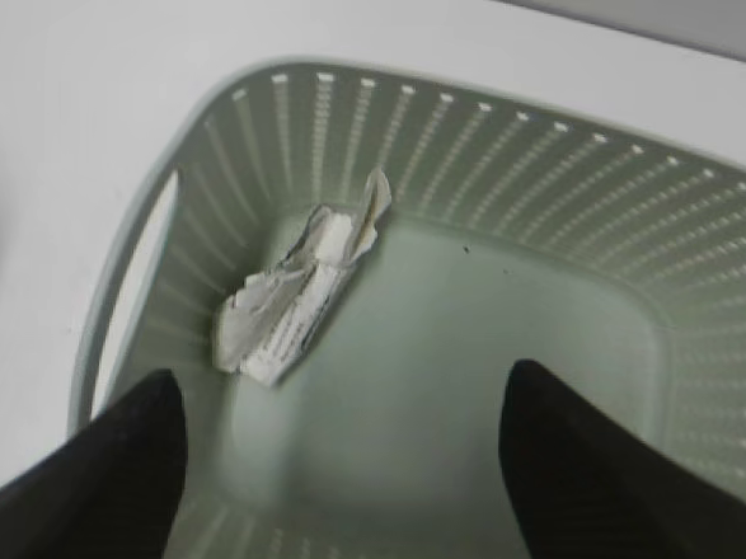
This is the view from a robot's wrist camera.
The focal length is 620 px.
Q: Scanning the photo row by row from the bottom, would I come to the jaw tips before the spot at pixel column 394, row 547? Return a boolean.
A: False
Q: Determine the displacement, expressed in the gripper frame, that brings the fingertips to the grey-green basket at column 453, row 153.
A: Right by 3.4 cm, up by 3.1 cm, forward by 8.7 cm
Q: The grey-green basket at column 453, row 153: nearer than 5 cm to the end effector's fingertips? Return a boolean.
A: False
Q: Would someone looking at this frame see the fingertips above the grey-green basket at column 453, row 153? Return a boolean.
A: False
